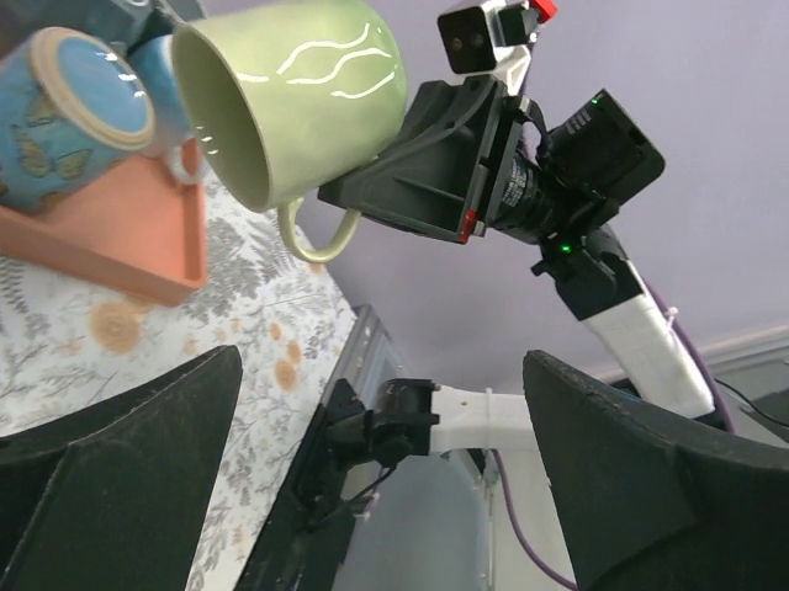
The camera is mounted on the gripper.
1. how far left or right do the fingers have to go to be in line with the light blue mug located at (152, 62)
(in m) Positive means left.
0.205
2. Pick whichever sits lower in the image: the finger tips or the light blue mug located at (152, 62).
the finger tips
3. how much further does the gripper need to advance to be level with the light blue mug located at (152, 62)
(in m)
0.347
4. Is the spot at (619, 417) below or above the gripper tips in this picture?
below
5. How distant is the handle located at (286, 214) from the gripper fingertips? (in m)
0.122
